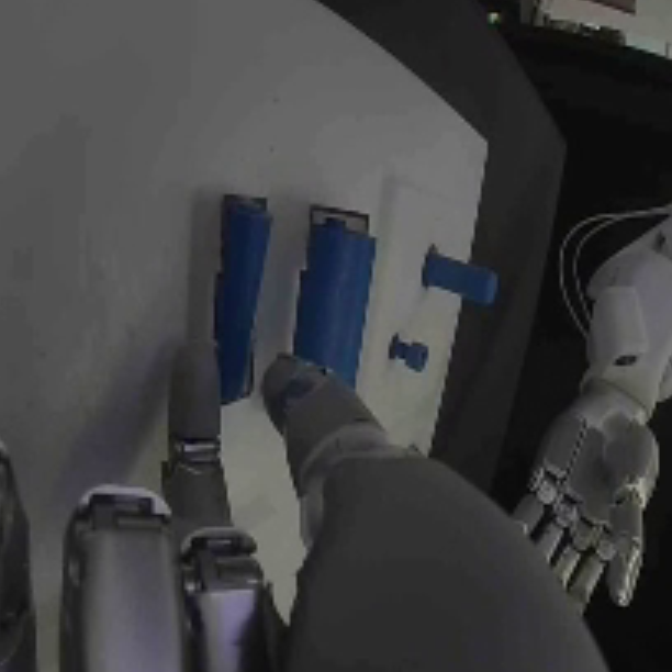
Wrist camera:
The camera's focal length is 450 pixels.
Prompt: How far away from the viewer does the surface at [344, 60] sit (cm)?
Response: 18.9 cm.

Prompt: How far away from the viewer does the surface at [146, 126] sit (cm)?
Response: 12.0 cm.

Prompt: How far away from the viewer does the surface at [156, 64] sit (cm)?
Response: 11.9 cm.

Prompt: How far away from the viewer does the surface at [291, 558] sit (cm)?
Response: 22.6 cm.

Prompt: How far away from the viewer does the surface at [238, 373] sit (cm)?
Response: 14.7 cm.

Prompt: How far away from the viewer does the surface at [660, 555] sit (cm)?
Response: 62.2 cm.

